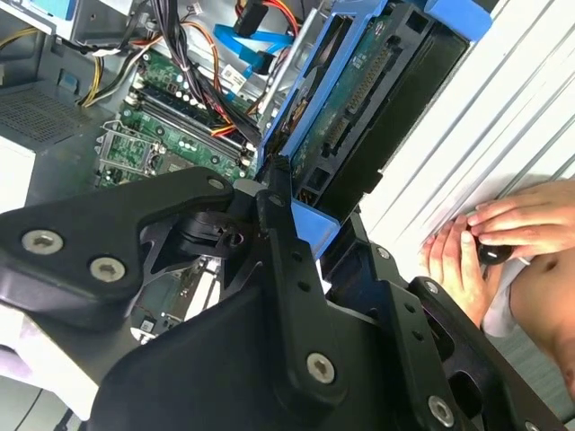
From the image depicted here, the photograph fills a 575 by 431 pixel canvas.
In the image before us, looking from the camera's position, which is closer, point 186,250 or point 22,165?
point 186,250

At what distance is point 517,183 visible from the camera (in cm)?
46.7

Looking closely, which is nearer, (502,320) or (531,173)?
(531,173)

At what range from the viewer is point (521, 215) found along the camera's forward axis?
1.369 ft

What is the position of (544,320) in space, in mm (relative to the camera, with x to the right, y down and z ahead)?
(492, 203, 671)

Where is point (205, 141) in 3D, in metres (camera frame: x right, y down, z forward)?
(-0.098, -0.089, 0.436)

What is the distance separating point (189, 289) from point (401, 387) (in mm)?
444

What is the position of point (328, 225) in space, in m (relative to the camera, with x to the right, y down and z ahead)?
(0.016, 0.004, 0.131)

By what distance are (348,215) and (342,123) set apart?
0.111 feet

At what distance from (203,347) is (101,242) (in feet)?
0.10

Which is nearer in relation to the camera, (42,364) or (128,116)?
(42,364)

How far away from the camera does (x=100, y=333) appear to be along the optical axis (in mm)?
66

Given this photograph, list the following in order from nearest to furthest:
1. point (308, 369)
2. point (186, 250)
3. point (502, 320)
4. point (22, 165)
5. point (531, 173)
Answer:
point (308, 369), point (186, 250), point (22, 165), point (531, 173), point (502, 320)

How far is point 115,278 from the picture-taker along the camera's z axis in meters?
0.07

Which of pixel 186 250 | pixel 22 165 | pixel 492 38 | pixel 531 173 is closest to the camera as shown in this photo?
pixel 186 250

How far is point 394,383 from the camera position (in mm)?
73

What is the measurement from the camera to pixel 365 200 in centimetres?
48.7

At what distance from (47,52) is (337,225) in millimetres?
451

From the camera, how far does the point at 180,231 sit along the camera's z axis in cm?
10.4

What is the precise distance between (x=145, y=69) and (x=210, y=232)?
14.55 inches

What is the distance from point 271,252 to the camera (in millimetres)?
86

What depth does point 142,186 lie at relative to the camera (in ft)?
0.30
